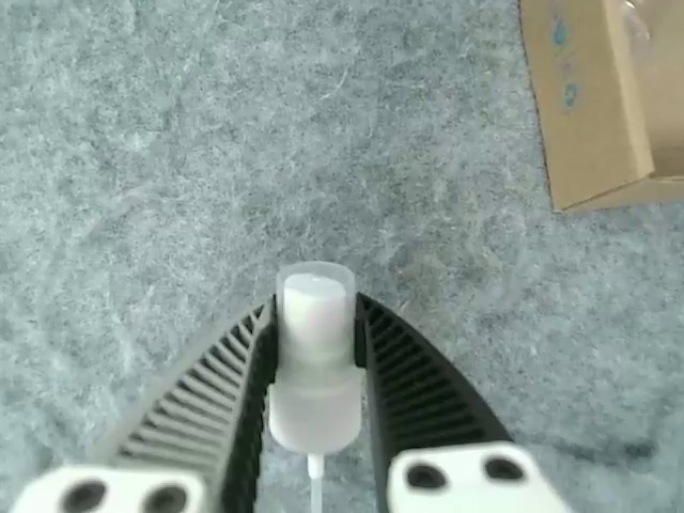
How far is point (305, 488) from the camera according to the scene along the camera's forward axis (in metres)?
0.167

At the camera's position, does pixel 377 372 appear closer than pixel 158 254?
Yes

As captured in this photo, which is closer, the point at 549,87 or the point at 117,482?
the point at 117,482

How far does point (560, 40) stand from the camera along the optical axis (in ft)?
0.557

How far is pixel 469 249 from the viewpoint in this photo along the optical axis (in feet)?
0.591

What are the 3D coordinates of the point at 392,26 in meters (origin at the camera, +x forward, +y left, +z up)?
(0.189, -0.020, 0.092)

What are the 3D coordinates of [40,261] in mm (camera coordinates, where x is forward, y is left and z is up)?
(173, 108, 0)

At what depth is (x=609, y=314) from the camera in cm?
18.1

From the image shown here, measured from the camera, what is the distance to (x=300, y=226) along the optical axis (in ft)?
0.584

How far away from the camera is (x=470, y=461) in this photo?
7.7 cm

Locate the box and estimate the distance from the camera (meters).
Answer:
[597, 97], 0.154 meters

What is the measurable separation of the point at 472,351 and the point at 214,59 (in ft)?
0.478

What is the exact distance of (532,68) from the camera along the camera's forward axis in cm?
18.7

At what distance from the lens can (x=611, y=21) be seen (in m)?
0.149

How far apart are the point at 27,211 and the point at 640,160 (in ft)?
0.668

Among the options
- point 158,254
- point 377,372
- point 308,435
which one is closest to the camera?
point 377,372

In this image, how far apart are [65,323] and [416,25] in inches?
6.75

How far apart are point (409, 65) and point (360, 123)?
0.030 metres
